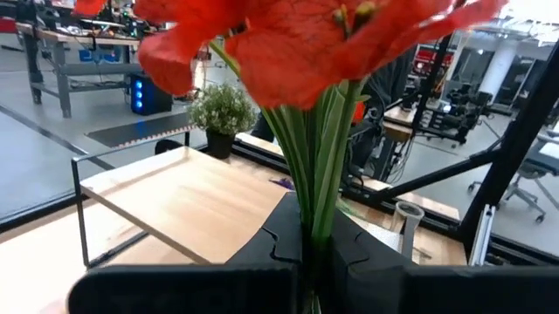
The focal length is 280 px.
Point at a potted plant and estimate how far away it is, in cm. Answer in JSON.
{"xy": [222, 112], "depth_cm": 74.5}
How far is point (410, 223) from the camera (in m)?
0.404
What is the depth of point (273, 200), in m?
0.413
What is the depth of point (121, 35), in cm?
336.8
